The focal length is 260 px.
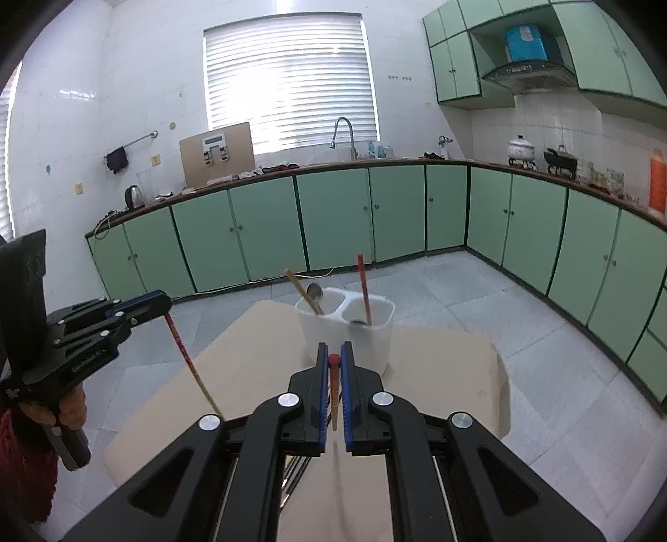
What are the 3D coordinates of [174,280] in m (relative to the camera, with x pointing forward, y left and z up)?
(1.650, 1.185, 0.026)

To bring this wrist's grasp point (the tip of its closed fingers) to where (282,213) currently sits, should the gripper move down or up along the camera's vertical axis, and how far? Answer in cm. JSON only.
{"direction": "up", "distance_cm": 50.0}

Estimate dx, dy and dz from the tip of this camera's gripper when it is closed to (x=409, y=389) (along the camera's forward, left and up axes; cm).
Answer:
(24.3, -12.1, -13.2)

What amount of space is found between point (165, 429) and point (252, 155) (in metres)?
1.74

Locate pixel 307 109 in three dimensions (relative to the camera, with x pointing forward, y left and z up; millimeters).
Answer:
(1773, 216, 1461)

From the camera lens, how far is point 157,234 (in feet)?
4.83

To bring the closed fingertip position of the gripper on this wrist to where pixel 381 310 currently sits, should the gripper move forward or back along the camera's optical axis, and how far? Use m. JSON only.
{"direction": "forward", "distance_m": 0.265}

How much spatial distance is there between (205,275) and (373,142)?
1.77m

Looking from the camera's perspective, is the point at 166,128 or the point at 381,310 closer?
the point at 381,310

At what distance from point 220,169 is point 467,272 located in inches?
76.62

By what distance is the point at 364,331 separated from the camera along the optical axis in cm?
34.7

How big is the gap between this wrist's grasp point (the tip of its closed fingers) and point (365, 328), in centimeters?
21.9

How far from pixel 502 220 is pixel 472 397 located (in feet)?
5.45

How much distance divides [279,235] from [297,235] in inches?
4.67

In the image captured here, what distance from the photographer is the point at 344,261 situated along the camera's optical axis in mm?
1840

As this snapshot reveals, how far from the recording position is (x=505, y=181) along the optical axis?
4.458 feet

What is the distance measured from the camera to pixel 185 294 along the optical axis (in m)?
1.72

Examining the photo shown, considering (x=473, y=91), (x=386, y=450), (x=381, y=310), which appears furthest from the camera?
(x=473, y=91)

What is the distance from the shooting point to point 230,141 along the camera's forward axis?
149.9 cm

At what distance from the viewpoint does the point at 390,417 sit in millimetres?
70

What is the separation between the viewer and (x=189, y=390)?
400mm

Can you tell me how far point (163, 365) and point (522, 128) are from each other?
3156 mm

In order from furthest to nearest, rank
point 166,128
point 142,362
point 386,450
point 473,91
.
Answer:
point 166,128
point 473,91
point 142,362
point 386,450

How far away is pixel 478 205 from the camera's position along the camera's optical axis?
5.677 ft

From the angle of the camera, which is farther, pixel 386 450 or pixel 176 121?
pixel 176 121

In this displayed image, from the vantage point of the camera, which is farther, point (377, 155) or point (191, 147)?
point (377, 155)

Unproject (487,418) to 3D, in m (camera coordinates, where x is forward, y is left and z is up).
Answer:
(0.290, -0.228, -0.199)
